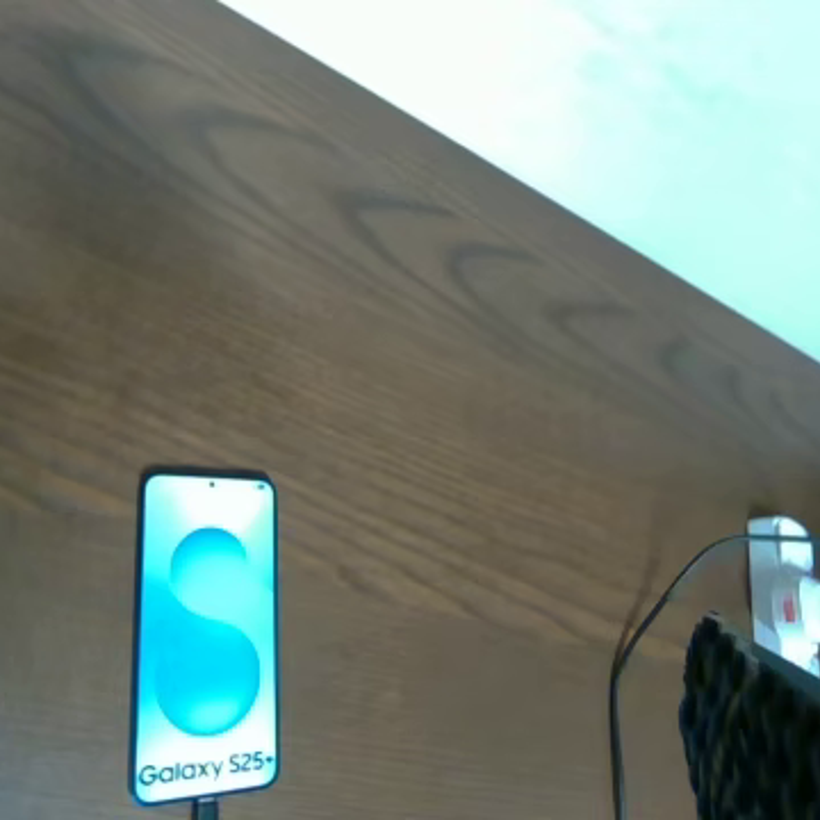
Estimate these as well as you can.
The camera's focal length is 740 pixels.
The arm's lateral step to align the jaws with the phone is 6.7 centimeters left.
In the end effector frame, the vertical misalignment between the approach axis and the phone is 21.3 centimeters down.
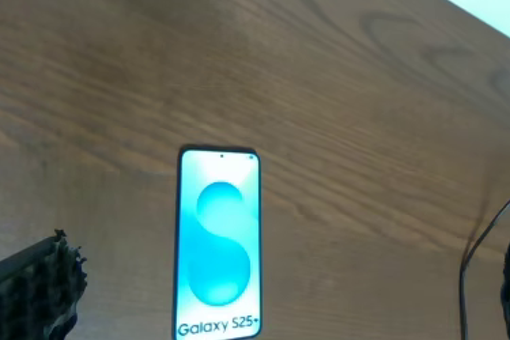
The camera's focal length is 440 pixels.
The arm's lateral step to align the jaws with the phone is 6.7 centimeters left.
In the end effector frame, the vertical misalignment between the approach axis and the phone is 21.0 centimeters down.
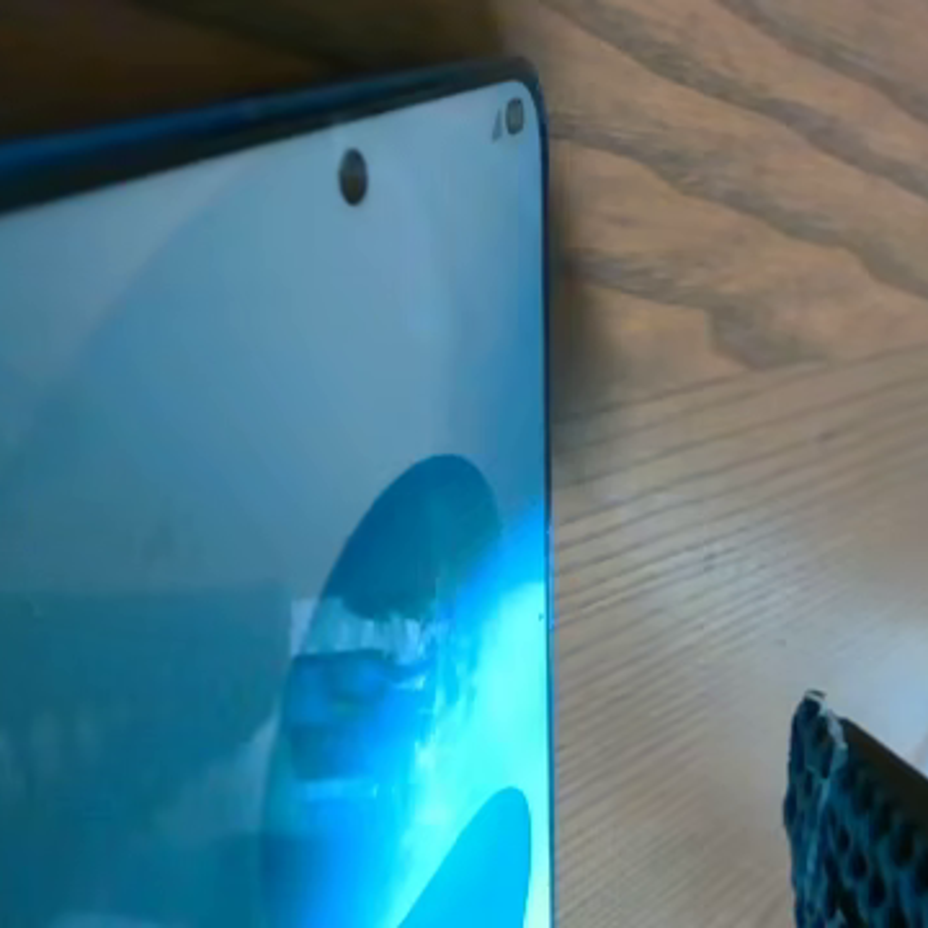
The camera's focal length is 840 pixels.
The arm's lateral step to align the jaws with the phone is 2.9 centimeters left.
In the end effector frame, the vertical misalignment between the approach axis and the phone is 3.7 centimeters up.
